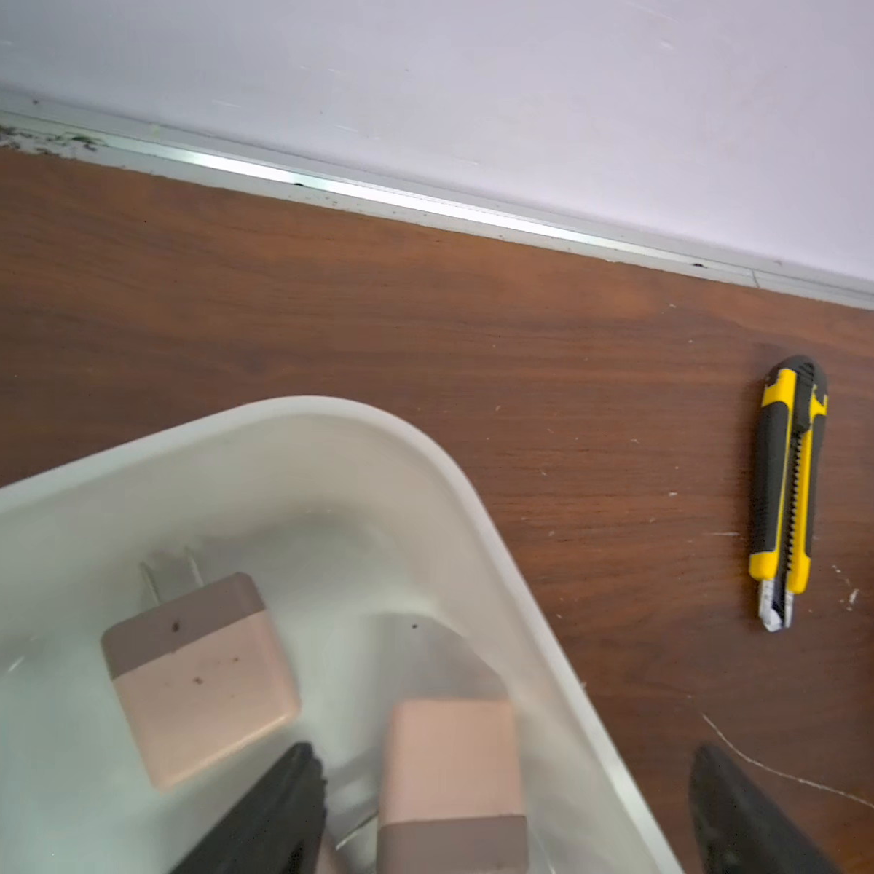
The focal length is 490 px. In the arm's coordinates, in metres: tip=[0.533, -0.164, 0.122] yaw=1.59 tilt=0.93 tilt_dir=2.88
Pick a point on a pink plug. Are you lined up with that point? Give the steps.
Pink plug: at (452, 780)
Where the gripper would land, going straight down: (423, 734)
Offset right in the picture: about 0.010 m
Offset up in the picture: about -0.012 m
Picture right, in the arm's axes = (cos(yaw), sin(yaw)) = (cos(1.59), sin(1.59)) = (-0.019, 1.000)
Picture up, in the arm's axes = (-sin(yaw), cos(yaw)) = (-1.000, -0.019)
Move = offset right * picture right + offset up * picture up = 0.010 * (-0.019, 1.000) + (-0.012) * (-1.000, -0.019) = (0.012, 0.010) m
New position = tip + move = (0.533, -0.164) + (0.012, 0.010) = (0.545, -0.154) m
Distance to move = sqrt(0.012^2 + 0.010^2) = 0.016 m
Lined up (within 0.02 m)? 0.016 < 0.02, so yes
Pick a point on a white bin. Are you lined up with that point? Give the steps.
White bin: at (463, 485)
Where the gripper would land, going straight down: (423, 734)
Offset right in the picture: about -0.001 m
Offset up in the picture: about 0.064 m
Picture right, in the arm's axes = (cos(yaw), sin(yaw)) = (cos(1.59), sin(1.59)) = (-0.019, 1.000)
Picture up, in the arm's axes = (-sin(yaw), cos(yaw)) = (-1.000, -0.019)
Move = offset right * picture right + offset up * picture up = -0.001 * (-0.019, 1.000) + 0.064 * (-1.000, -0.019) = (-0.064, -0.002) m
New position = tip + move = (0.533, -0.164) + (-0.064, -0.002) = (0.469, -0.166) m
Distance to move = sqrt((-0.064)^2 + (-0.002)^2) = 0.064 m
Lined up (within 0.02 m)? 0.064 >= 0.02, so no
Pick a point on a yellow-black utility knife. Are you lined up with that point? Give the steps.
Yellow-black utility knife: at (786, 492)
Where the gripper would land, going straight down: (423, 734)
Offset right in the picture: about 0.196 m
Offset up in the picture: about 0.106 m
Picture right, in the arm's axes = (cos(yaw), sin(yaw)) = (cos(1.59), sin(1.59)) = (-0.019, 1.000)
Picture up, in the arm's axes = (-sin(yaw), cos(yaw)) = (-1.000, -0.019)
Move = offset right * picture right + offset up * picture up = 0.196 * (-0.019, 1.000) + 0.106 * (-1.000, -0.019) = (-0.110, 0.194) m
New position = tip + move = (0.533, -0.164) + (-0.110, 0.194) = (0.423, 0.030) m
Distance to move = sqrt((-0.110)^2 + 0.194^2) = 0.223 m
Lined up (within 0.02 m)? 0.223 >= 0.02, so no
